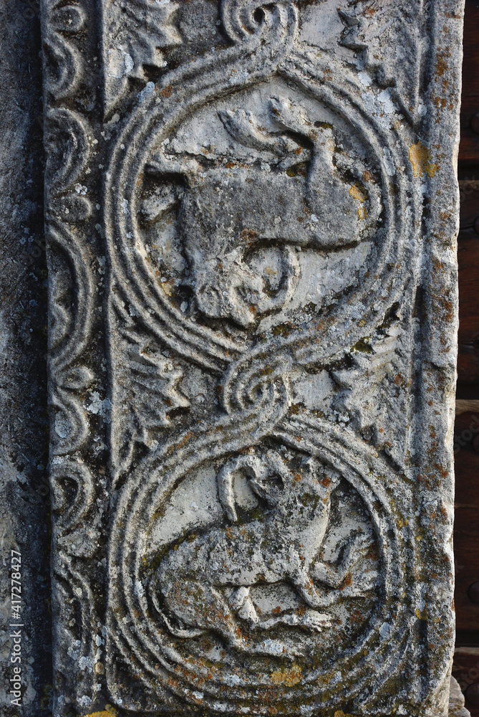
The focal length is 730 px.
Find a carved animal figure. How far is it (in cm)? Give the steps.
Location: (263, 208)
Endpoints: (195, 296), (332, 130)
Size in pixels = √((332 − 195)² + (296 − 130)²) = 215 px
Actual size ≈ 18.6 cm
Depth = focal length × actual size / size in pixels = 730 × 18.6 / 215 = 63.2 cm
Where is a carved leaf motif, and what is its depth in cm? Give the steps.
Location: (369, 384)
Endpoints: (359, 430), (392, 327)
Size in pixels = √((392 − 359)² + (430 − 327)²) = 108 px
Actual size ≈ 9.3 cm
Depth = focal length × actual size / size in pixels = 730 × 9.3 / 108 = 62.9 cm
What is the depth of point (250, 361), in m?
0.629
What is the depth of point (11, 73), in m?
0.690
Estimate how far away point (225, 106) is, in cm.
63.4
